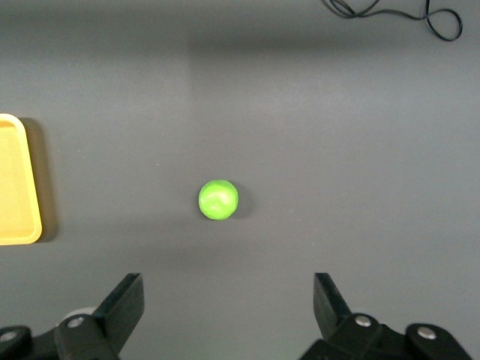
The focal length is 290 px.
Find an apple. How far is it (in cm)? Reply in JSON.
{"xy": [218, 200], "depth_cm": 54.3}
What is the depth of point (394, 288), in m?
0.642
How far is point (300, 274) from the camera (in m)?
0.639
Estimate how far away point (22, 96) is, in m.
0.583
